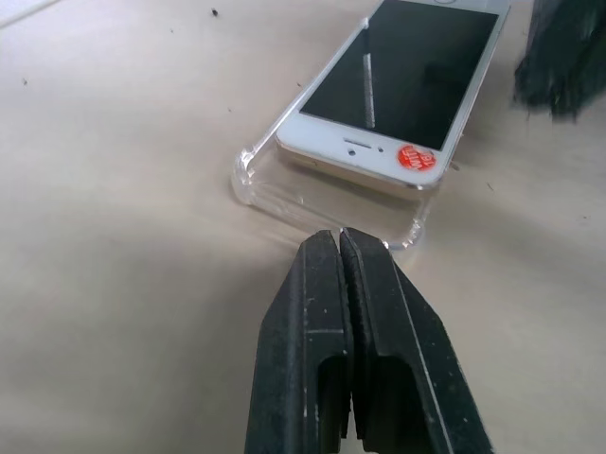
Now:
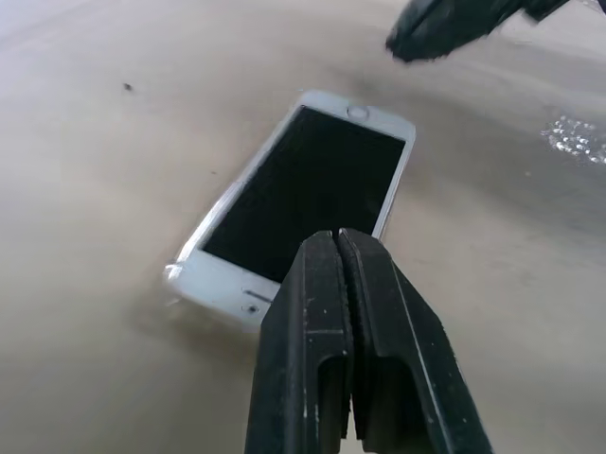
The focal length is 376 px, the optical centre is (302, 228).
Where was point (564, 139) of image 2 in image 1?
out of view
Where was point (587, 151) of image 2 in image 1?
out of view
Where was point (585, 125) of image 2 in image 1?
out of view
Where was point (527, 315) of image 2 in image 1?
out of view
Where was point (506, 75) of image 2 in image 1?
out of view
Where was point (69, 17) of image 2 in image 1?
out of view
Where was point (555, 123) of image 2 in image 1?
out of view
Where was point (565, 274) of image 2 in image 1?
out of view
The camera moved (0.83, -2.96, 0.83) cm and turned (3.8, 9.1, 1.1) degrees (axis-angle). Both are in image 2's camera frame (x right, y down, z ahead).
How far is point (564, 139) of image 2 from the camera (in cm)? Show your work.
Match in image 1: out of view, so can't triangulate
Depth by eye ≈ 19.4 cm
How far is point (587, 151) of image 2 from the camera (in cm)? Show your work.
Match in image 1: out of view, so can't triangulate
Depth by eye ≈ 19.0 cm
